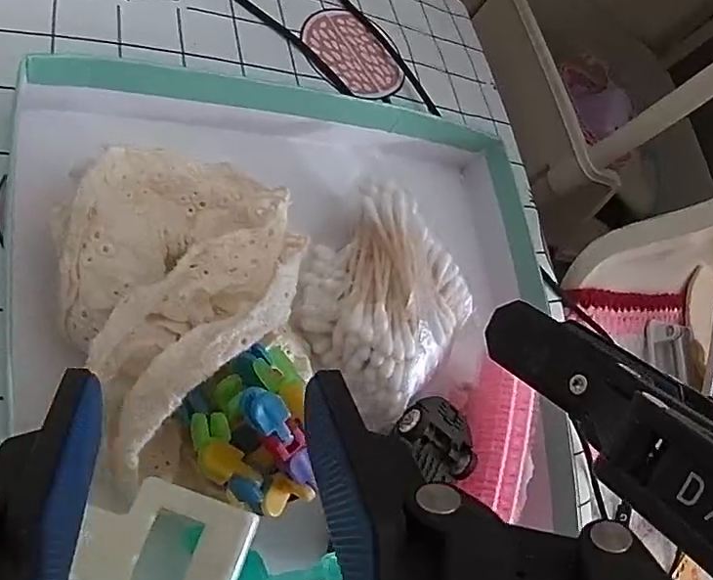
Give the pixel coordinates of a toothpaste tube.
No toothpaste tube in this image.
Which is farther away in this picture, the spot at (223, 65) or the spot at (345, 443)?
The spot at (223, 65).
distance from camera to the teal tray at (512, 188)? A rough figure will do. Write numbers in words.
Twenty-nine centimetres.
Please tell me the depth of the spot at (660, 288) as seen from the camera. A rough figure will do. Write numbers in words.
Forty-three centimetres.
